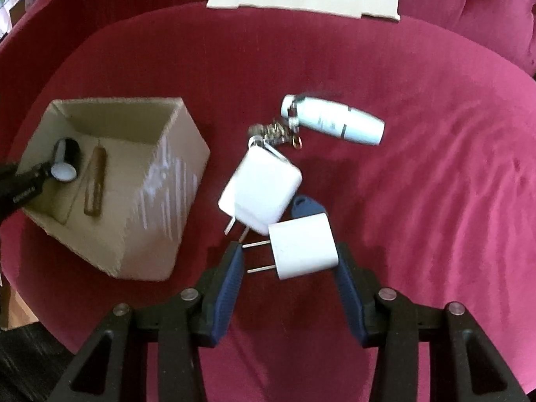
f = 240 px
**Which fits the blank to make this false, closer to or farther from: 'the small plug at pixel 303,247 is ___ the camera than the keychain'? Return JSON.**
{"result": "farther from"}

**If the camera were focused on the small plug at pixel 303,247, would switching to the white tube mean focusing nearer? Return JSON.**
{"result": "no"}

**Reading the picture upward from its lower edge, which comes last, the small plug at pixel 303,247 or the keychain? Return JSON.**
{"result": "the keychain"}

